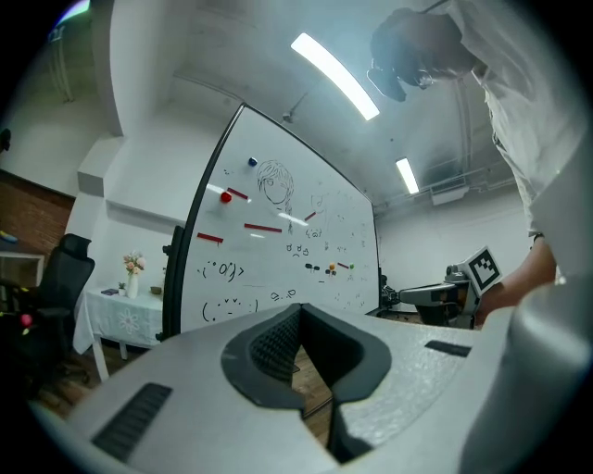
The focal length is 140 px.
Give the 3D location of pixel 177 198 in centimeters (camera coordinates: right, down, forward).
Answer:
(-131.2, -41.3, 120.3)

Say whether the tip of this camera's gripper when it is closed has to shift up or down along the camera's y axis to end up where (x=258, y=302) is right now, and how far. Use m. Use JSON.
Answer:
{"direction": "down", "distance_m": 0.136}

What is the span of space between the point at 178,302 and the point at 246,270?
0.617 ft

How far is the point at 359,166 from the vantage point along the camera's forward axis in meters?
2.82

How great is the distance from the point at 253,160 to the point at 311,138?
242.7 cm

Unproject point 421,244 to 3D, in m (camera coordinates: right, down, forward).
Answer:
(3.570, 0.239, 3.345)

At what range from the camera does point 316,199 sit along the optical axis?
25.68 inches

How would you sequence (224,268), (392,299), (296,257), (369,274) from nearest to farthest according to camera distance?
(224,268) < (296,257) < (369,274) < (392,299)

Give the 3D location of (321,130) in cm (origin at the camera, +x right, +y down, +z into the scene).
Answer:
(39.7, -187.1, 208.7)

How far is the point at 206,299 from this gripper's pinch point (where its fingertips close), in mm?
307

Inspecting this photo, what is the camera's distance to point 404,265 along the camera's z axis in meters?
3.60

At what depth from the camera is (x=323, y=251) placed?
2.078 feet

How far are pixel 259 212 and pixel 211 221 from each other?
6.01 inches

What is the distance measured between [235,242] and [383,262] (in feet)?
15.76

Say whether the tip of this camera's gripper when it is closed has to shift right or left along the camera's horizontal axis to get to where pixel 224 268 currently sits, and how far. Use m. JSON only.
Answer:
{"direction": "left", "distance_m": 0.200}

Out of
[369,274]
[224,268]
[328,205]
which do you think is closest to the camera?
[224,268]

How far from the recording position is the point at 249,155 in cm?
43.5

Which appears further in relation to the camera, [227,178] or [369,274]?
[369,274]

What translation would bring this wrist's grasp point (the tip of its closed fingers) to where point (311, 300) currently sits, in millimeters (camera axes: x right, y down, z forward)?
(41, 196, 408)

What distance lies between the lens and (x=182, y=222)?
122.9cm

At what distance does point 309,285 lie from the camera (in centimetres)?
52.3

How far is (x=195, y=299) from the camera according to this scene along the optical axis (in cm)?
26.6

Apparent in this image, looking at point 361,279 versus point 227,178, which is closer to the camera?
point 227,178

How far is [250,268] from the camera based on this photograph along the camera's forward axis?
38.1 centimetres

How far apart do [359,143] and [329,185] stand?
2.35 m

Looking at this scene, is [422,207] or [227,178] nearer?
[227,178]

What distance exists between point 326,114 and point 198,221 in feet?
8.31
